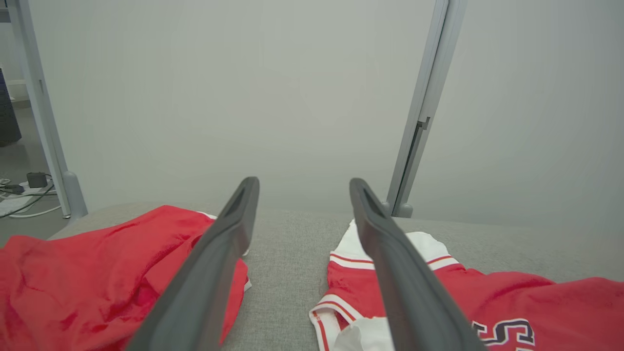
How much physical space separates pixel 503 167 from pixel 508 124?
5.03 inches

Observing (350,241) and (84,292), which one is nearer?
(84,292)

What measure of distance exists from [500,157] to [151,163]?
992mm

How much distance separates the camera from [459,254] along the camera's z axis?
33.5cm

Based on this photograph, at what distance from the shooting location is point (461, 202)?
71.6 centimetres

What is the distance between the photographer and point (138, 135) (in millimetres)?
652

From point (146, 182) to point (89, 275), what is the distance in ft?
1.881

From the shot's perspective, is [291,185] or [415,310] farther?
[291,185]

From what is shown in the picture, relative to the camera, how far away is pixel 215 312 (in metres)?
0.064

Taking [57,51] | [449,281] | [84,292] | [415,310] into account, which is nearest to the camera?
[415,310]

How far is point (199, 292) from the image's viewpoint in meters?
0.062

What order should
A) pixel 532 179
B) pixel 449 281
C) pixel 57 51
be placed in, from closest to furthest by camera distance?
pixel 449 281 < pixel 57 51 < pixel 532 179

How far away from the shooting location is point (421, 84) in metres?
0.593

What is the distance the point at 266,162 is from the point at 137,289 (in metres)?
0.486

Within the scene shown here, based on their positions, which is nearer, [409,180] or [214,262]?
[214,262]

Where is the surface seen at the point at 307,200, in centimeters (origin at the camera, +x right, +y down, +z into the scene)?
(-1.1, 9.1, 72.3)

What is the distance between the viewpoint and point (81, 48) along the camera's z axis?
56.3 centimetres

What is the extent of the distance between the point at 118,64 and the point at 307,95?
483 mm

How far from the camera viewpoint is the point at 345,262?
289 mm

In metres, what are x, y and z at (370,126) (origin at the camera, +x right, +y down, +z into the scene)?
(0.155, -0.117, 0.634)

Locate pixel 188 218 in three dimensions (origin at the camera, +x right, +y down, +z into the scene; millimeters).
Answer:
(-164, 64, 316)

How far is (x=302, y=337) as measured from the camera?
0.687 feet

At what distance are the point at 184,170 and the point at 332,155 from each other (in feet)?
1.411
